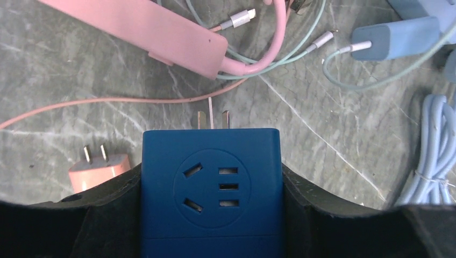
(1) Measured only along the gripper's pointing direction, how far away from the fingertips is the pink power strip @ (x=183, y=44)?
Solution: 4.7 cm
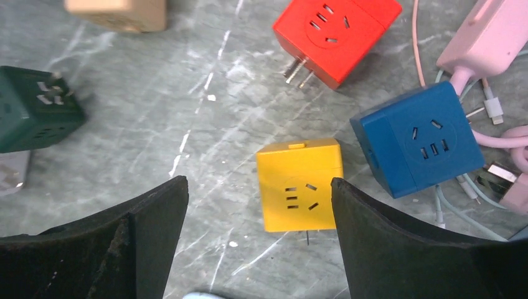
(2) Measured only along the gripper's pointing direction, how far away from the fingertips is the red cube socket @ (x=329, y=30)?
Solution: 8.4 cm
